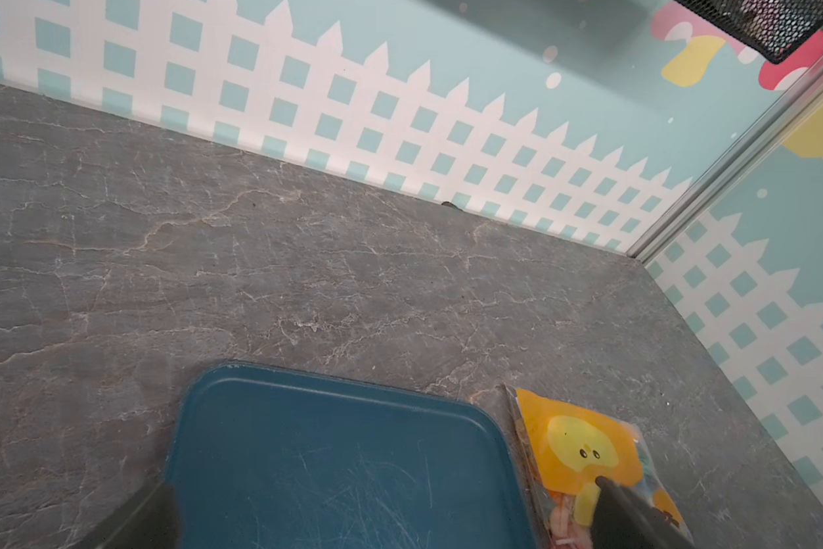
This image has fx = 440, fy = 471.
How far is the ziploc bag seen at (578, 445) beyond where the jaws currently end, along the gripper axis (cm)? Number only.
23.3
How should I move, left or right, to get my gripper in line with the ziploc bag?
right
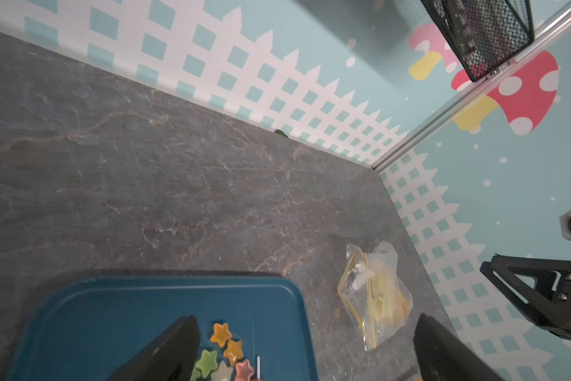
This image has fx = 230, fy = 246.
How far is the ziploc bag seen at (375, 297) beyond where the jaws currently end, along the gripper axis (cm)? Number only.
24.6
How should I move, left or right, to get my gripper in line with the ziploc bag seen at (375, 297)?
right
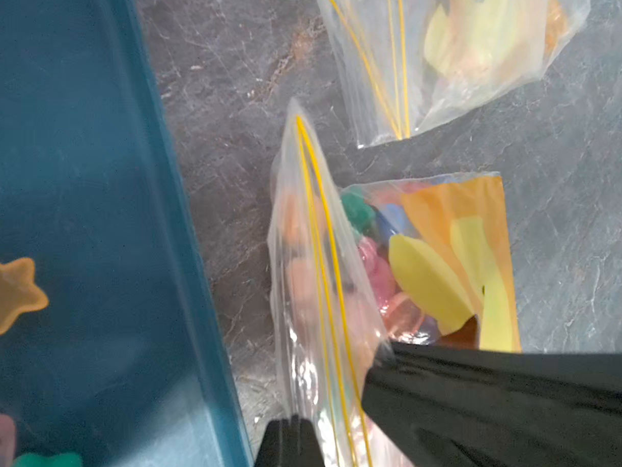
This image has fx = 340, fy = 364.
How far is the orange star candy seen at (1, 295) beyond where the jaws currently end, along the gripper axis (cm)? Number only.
1.9
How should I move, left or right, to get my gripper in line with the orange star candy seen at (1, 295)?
left
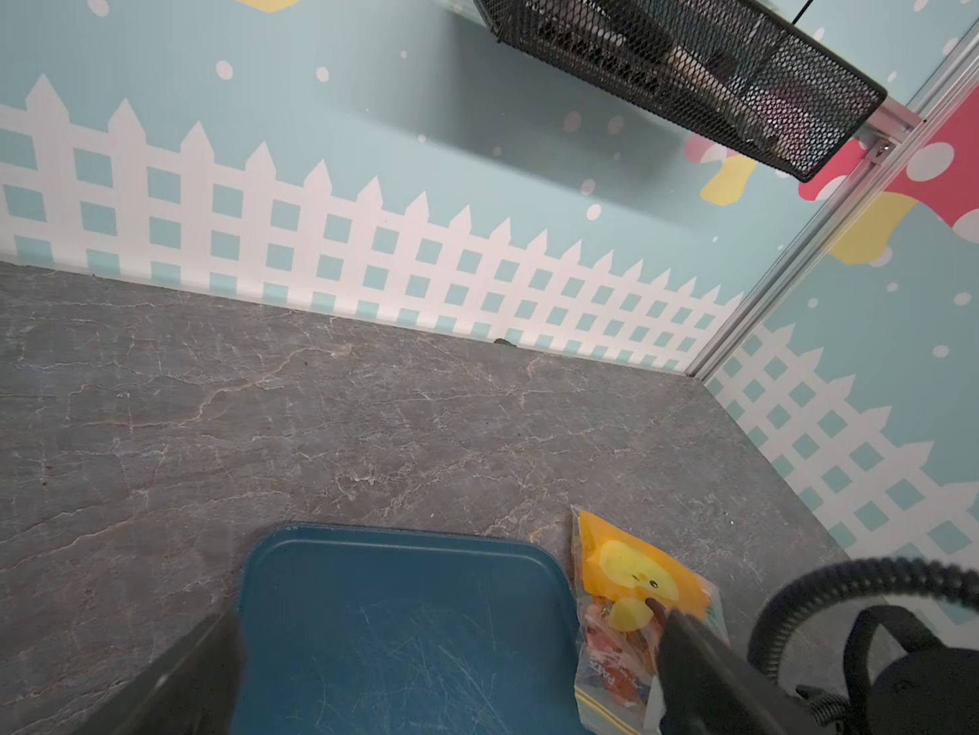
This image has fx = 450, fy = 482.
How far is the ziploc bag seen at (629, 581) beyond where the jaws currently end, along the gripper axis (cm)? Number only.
22.5
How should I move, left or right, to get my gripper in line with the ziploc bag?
right
